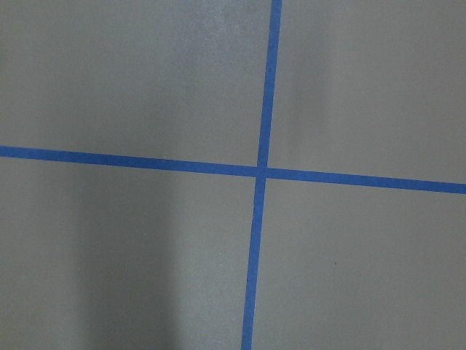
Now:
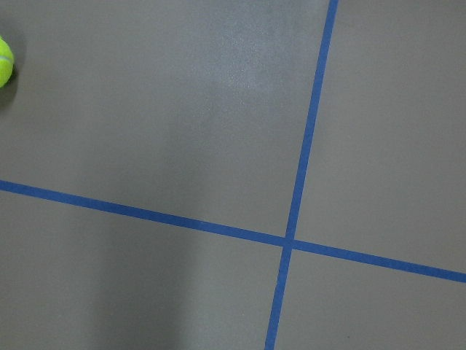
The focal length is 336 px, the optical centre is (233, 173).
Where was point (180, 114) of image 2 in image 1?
[122, 41]
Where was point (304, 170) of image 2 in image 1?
[272, 90]
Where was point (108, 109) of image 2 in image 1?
[39, 44]
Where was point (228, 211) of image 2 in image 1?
[191, 146]
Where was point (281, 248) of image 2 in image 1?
[254, 178]
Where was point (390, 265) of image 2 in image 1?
[375, 183]
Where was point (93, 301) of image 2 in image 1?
[59, 257]
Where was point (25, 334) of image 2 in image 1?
out of view
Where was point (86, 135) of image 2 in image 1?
[19, 78]
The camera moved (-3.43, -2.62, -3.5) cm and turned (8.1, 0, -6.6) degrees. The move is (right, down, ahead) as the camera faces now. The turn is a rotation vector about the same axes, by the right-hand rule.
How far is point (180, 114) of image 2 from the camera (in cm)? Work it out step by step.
Same point in image 1: (122, 41)
Lens distortion: small
With the camera's turn undone = (122, 41) rotated by (-8.1, 0, 6.6) degrees = (140, 82)
Disparity in x = 140 - 180 = -40 px
Pixels from centre = 140 - 233 = -93 px
Depth = (focal length · move right - pixels from centre · move ahead) / disparity = (336 · (-3.43) - (-93) · (-3.5)) / (-40) = (-1152.48 - 325.5) / (-40) = -1477.98 / (-40) = 36.9 cm
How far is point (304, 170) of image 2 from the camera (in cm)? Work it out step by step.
Same point in image 1: (272, 90)
Lens distortion: small
With the camera's turn undone = (272, 90) rotated by (-8.1, 0, 6.6) degrees = (277, 144)
Disparity in x = 277 - 304 = -27 px
Pixels from centre = 277 - 233 = 44 px
Depth = (focal length · move right - pixels from centre · move ahead) / disparity = (336 · (-3.43) - 44 · (-3.5)) / (-27) = (-1152.48 - (-154)) / (-27) = -998.48 / (-27) = 37.0 cm
